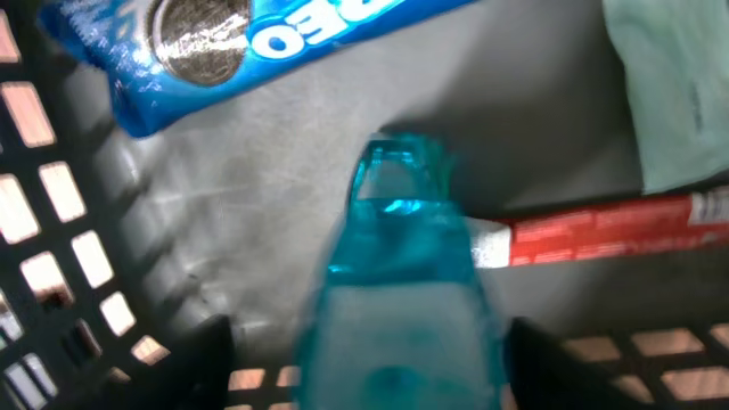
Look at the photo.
Q1. How far to go forward till I'm level with the pale tissue pack seen at (669, 33)?
A) 29.5 centimetres B) 12.4 centimetres C) 8.1 centimetres D) 19.2 centimetres
A1. C

Q2. How far above or below the gripper's pointing line is the pale tissue pack seen at (669, 33) in the wrist camera image?
A) 7.0 centimetres up B) 7.0 centimetres down
A2. A

Q3. What direction, left or right, puts the gripper in line with the pale tissue pack seen at (669, 33)?
A) right B) left
A3. A

